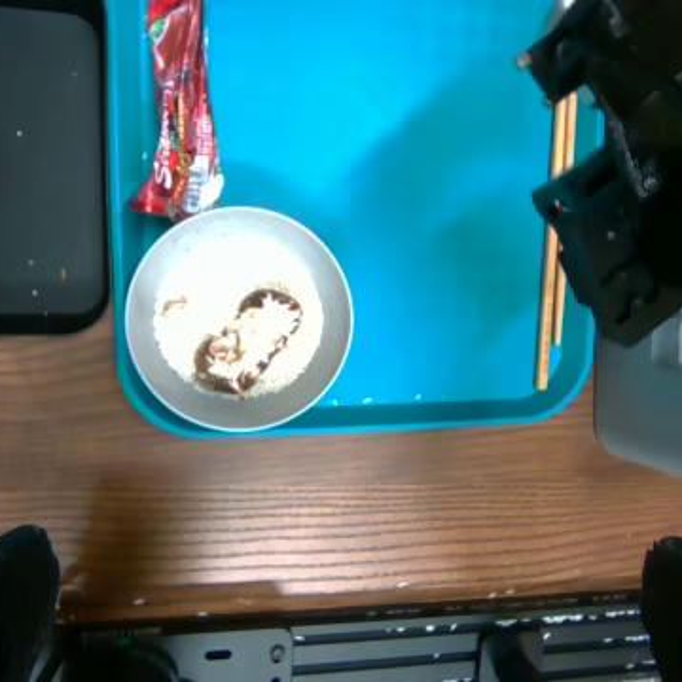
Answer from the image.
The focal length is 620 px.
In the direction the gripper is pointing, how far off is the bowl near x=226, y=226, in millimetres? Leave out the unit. 259
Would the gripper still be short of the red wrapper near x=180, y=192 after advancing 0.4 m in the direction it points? no
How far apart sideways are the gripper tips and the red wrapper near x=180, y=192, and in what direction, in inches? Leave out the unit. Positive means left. +3.5
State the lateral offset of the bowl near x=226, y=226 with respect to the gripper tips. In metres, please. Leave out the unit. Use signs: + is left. +0.069
